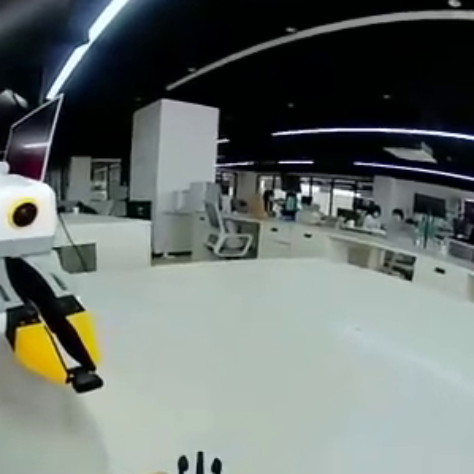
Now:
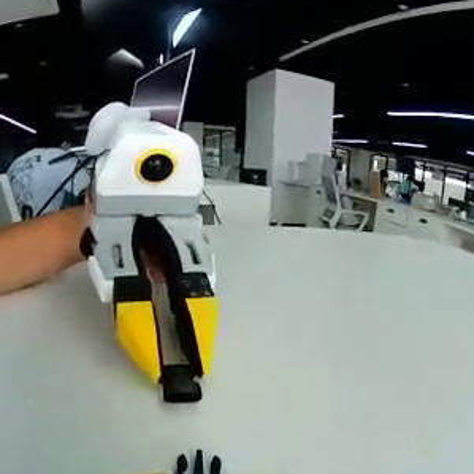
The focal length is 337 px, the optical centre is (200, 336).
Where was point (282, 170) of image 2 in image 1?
[167, 200]
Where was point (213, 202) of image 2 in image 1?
[94, 240]
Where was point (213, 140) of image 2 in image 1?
[100, 173]
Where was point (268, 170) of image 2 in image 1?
[153, 201]
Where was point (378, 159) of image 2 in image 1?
[264, 179]
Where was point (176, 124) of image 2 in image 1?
[41, 171]
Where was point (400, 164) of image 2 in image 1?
[286, 181]
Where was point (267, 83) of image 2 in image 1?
[152, 113]
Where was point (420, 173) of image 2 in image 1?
[307, 188]
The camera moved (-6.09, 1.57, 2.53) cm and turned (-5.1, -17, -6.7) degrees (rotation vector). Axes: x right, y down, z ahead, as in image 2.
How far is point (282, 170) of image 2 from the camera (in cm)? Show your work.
In image 1: (167, 200)
Lens distortion: too large to triangulate
Estimated depth ≈ 427.1 cm
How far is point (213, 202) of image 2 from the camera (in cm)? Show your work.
In image 1: (94, 240)
Lens distortion: too large to triangulate
Estimated depth ≈ 197.5 cm
